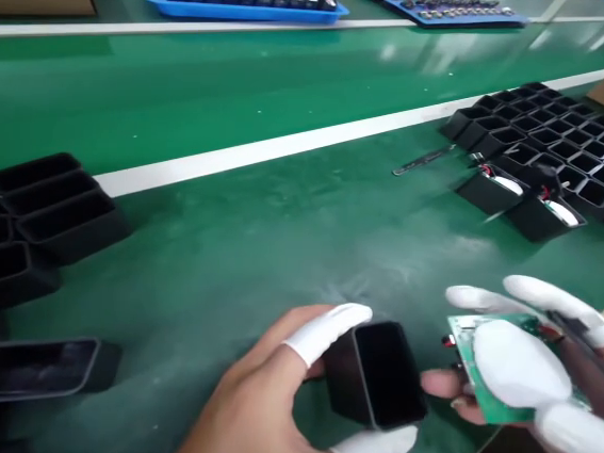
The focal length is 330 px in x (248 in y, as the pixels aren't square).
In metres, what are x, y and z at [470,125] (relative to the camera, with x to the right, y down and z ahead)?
(0.234, -0.182, 0.415)

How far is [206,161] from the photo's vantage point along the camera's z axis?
0.366m

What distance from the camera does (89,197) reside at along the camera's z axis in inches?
10.74

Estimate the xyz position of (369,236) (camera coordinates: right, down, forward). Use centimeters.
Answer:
(6.8, 1.1, 34.5)

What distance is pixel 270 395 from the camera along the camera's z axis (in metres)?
0.175

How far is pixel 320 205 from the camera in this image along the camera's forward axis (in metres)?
0.359

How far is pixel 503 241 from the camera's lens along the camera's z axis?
36.9 centimetres

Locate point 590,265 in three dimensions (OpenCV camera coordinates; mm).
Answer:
(320, 57, 368)

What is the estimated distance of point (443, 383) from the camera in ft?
0.591

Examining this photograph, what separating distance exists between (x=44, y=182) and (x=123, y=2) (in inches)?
25.30

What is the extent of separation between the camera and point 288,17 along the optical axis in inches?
23.83

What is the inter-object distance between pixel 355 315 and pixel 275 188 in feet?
0.651

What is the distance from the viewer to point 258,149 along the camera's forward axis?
0.391m

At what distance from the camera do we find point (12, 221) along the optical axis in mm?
251
